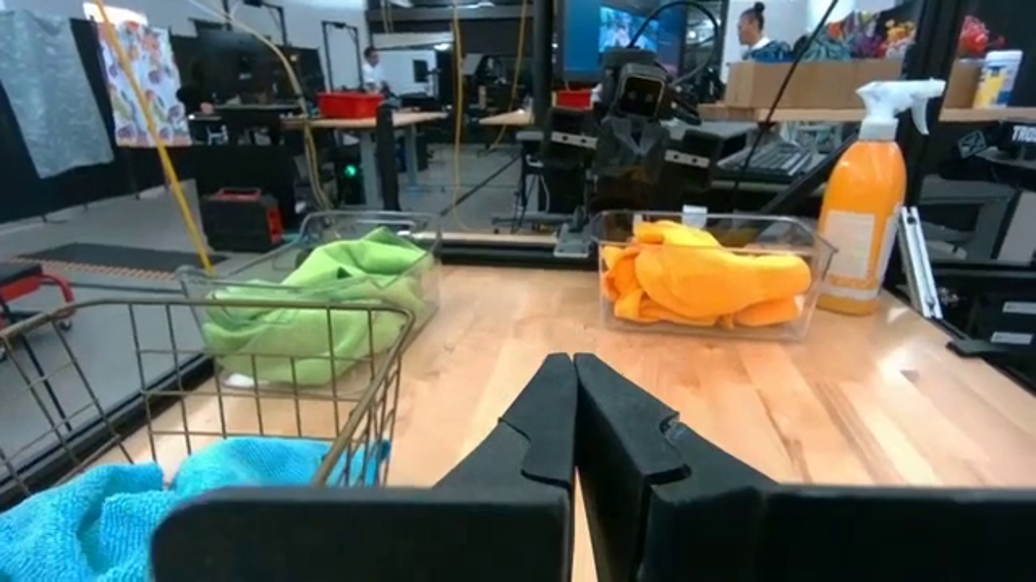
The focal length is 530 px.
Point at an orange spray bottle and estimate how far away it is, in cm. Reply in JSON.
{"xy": [865, 194], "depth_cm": 57.0}
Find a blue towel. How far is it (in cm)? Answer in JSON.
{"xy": [76, 531], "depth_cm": 19.5}
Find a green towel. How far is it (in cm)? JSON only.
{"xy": [332, 282], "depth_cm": 50.7}
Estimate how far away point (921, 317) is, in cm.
60.9
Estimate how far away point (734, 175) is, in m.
1.083
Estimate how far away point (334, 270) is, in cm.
51.3
